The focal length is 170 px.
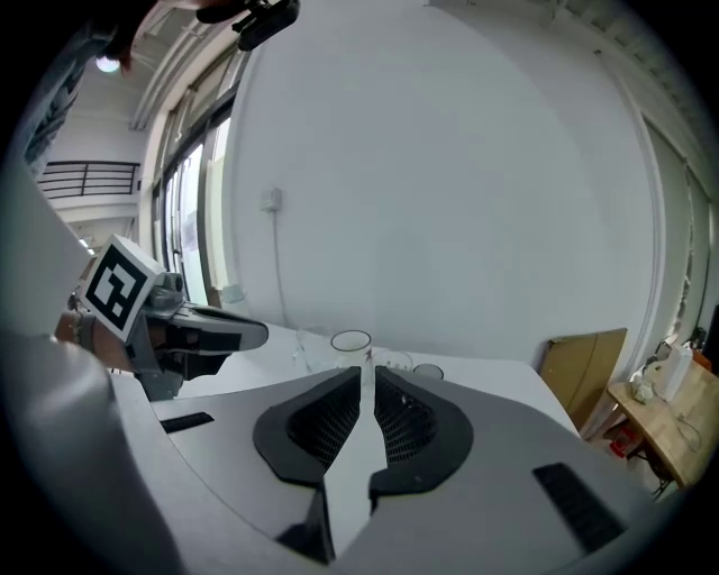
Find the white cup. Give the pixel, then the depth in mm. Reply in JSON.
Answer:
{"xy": [349, 341], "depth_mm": 329}

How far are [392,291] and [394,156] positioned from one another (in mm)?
435

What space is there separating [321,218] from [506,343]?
0.778 metres

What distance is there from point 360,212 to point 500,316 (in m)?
0.568

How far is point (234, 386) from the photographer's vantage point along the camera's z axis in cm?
28.7

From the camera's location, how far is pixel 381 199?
0.495 m

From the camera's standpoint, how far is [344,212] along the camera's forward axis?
539 millimetres

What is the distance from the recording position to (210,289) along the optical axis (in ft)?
4.394

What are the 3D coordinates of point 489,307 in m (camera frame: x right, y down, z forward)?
(0.394, 0.068, 0.466)

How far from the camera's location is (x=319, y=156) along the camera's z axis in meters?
0.517

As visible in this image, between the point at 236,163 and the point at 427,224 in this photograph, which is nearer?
the point at 427,224

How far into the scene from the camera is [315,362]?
15.83 inches

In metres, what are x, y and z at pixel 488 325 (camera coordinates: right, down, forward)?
(0.402, 0.129, 0.476)

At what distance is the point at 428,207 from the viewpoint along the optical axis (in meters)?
0.461

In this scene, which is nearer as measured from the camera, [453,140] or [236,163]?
[453,140]

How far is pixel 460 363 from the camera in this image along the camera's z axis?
349 mm

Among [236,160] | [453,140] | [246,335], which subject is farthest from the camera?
[236,160]

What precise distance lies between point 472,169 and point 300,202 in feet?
1.946
